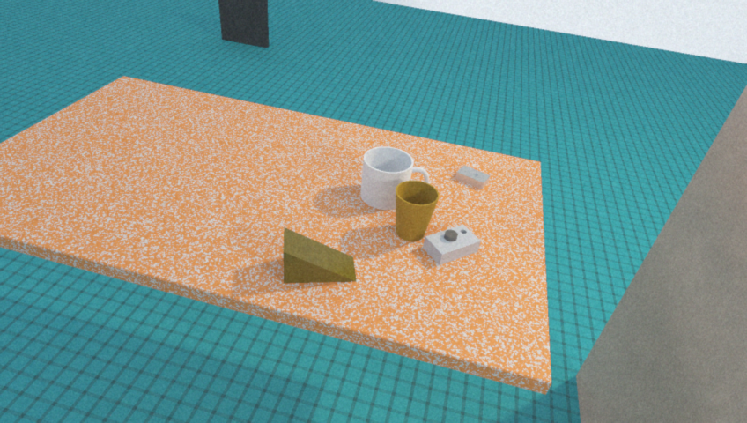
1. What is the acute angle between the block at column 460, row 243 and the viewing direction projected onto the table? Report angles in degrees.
56°
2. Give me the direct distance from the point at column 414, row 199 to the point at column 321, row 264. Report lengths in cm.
23.4 centimetres
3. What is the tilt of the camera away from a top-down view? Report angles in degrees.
53°
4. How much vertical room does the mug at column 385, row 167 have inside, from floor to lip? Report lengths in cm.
8.4 centimetres
